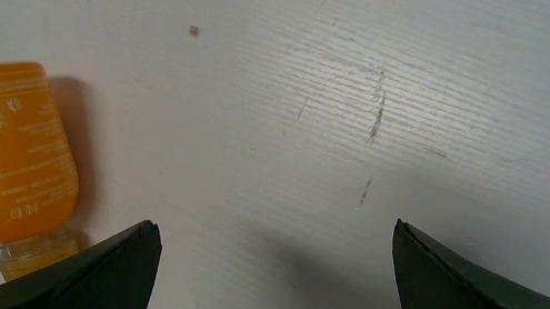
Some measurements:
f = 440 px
Operator: Left or right: where is the bottle at 8,181 relative to the jaws? Return JSON.
Robot: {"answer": "left"}
Operator: Forward gap along the gripper's axis between gripper tips and the bottle at 8,181 (meters)? Return JSON.
Robot: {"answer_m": 0.049}
